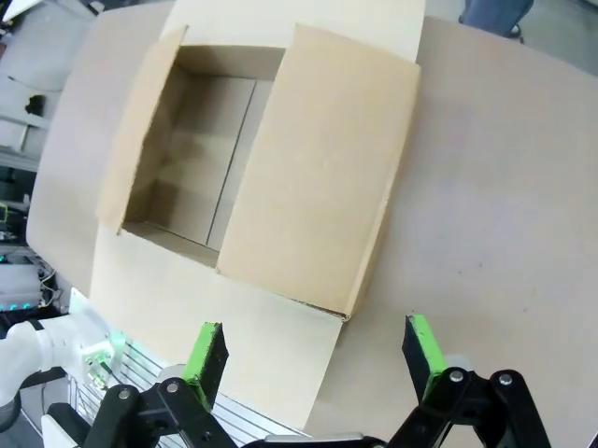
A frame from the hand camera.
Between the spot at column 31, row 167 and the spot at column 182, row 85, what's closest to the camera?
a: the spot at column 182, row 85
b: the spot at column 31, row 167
a
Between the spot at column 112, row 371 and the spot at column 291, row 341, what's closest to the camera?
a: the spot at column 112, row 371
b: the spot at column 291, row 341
b
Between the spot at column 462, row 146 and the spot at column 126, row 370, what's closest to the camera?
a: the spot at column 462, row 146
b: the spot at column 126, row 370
a
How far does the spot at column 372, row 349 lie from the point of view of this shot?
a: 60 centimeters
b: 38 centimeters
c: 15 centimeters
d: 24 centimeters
b
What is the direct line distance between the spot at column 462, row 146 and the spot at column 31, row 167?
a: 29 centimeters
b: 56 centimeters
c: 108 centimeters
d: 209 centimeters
d
